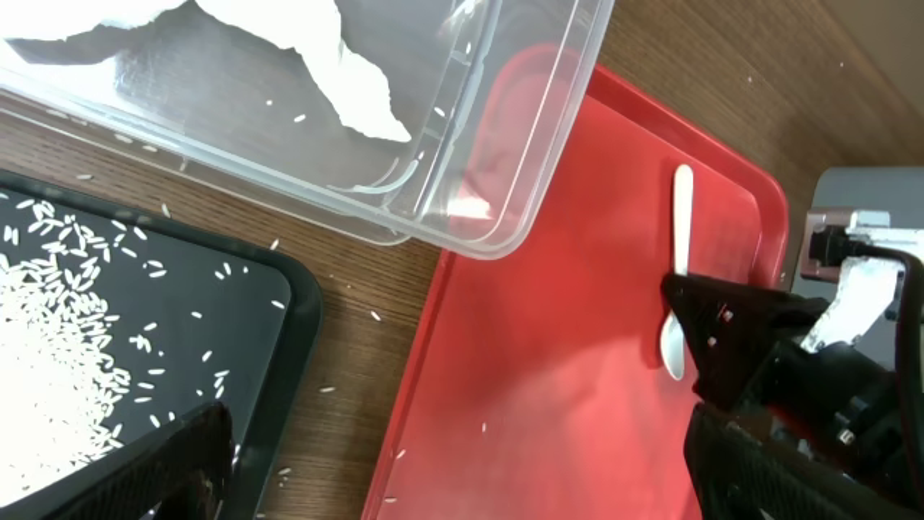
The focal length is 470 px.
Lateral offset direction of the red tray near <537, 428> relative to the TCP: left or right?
Should be right.
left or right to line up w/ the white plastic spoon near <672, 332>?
For the white plastic spoon near <672, 332>, it's right.
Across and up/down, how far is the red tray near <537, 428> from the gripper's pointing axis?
The in-plane displacement from the gripper axis to the red tray near <537, 428> amounts to 0.051 m right and 0.168 m down.
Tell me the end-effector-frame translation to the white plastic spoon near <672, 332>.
You'd move 0.160 m right, 0.134 m down and 0.226 m forward.
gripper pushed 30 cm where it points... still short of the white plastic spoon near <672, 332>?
no
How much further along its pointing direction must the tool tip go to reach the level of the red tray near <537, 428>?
0.164 m forward.
